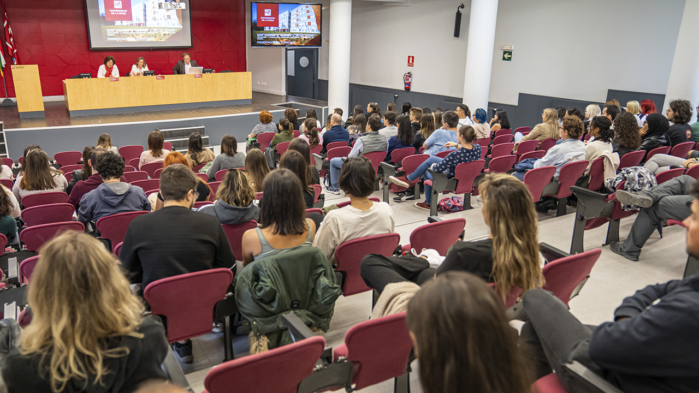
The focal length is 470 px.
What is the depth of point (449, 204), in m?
5.89
